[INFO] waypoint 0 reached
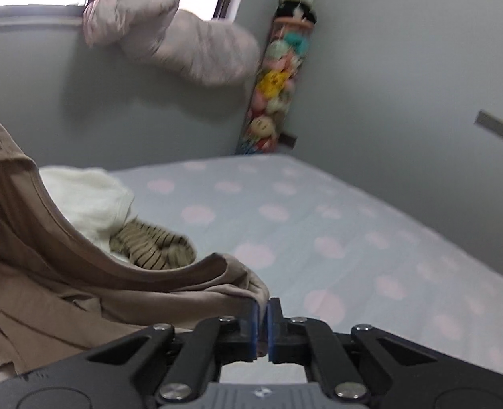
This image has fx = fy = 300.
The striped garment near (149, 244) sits 40.3cm from the camera.
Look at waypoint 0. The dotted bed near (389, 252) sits 61.9cm from the camera.
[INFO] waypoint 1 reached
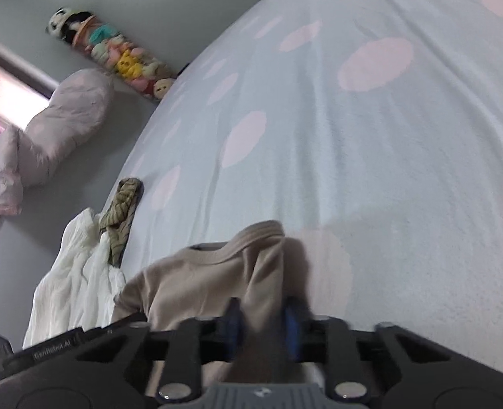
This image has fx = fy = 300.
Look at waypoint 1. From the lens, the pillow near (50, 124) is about 125.4cm away.
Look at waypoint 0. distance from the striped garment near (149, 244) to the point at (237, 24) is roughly 153.8cm
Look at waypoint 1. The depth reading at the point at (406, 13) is 18.7cm.
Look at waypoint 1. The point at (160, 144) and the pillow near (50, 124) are 117.5cm apart.
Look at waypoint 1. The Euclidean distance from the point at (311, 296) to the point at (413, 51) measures 16.9cm.
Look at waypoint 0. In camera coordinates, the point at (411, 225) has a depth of 82.7cm.
